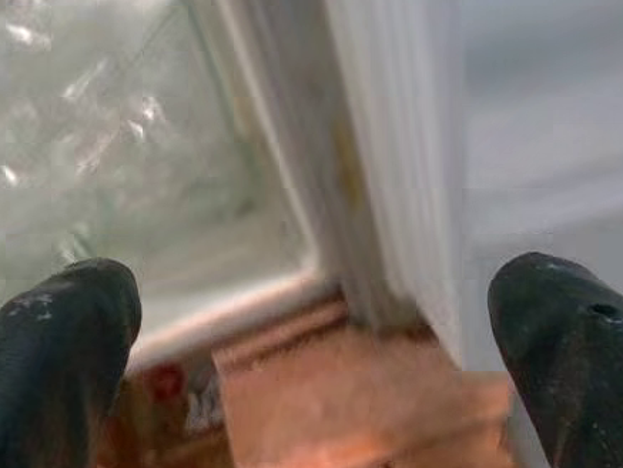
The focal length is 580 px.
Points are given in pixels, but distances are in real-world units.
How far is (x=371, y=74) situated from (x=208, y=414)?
19.49 inches

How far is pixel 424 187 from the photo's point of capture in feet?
0.88

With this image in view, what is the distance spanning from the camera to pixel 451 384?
0.40 metres

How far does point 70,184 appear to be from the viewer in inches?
16.69

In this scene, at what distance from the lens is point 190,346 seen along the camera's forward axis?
0.45 metres

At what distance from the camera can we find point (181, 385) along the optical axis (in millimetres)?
675

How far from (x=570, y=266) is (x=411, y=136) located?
0.553ft

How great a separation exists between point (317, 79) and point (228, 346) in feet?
0.84

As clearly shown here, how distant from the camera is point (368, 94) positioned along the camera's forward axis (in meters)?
0.27

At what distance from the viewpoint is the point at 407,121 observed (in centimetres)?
25.0

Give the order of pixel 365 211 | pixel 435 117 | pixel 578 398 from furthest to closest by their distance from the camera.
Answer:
pixel 365 211
pixel 435 117
pixel 578 398

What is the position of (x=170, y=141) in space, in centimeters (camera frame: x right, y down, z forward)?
(-10.5, -6.8, 42.5)

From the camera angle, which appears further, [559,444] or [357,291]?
[357,291]

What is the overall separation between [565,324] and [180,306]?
1.272ft

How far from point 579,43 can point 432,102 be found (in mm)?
108

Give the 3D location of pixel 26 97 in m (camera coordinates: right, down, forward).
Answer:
(-0.186, -0.089, 0.368)

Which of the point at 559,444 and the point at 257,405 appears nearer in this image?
the point at 559,444

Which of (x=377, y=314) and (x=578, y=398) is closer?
(x=578, y=398)

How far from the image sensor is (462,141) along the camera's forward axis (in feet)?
0.69

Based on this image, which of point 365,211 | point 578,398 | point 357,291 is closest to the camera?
point 578,398

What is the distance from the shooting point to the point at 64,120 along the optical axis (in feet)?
1.27

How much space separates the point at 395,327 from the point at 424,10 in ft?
0.94

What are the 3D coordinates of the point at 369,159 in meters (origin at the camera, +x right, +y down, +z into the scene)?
(0.030, -0.038, 0.302)
